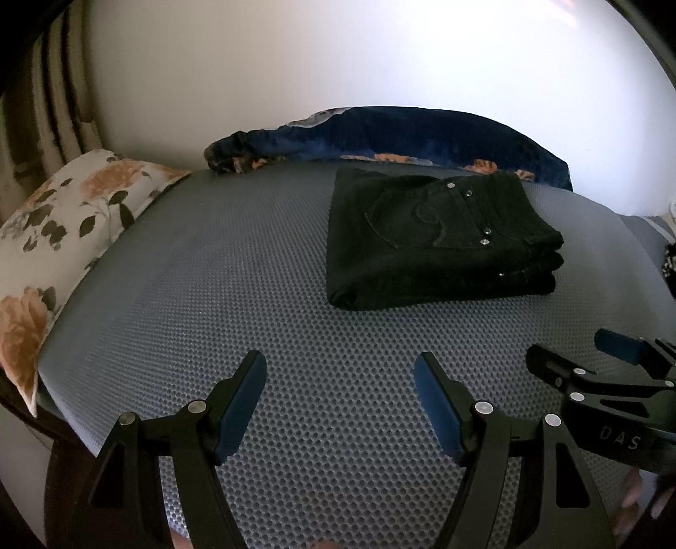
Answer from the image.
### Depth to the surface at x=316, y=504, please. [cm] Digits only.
12.0

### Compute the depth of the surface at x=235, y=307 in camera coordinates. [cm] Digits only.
23.8

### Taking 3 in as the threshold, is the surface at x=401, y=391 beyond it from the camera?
Yes

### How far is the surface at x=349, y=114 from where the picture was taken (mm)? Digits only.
401

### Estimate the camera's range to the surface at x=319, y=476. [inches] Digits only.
5.3

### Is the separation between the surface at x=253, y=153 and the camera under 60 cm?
Yes

